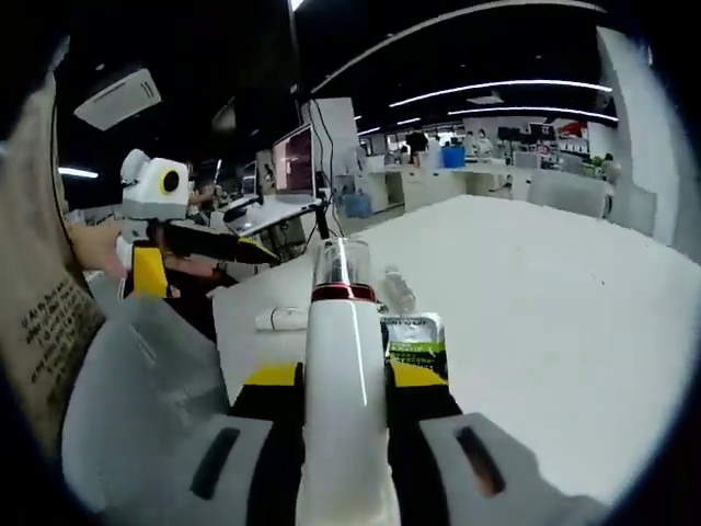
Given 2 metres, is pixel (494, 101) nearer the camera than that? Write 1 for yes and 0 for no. 0
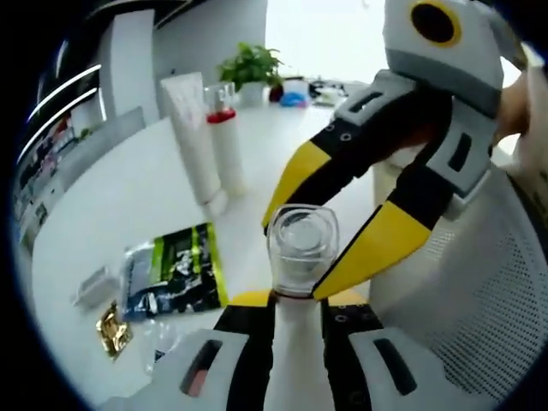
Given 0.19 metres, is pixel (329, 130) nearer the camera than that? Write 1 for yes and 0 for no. 1
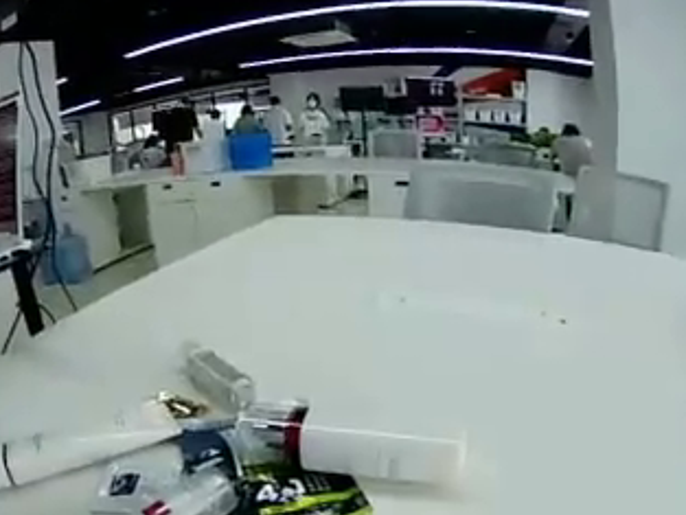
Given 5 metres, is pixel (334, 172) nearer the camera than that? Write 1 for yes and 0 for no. 1
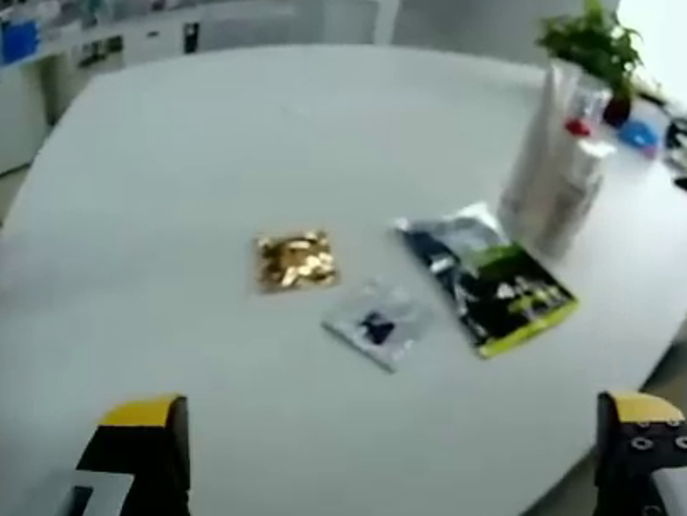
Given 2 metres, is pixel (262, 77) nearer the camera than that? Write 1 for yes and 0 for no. 1
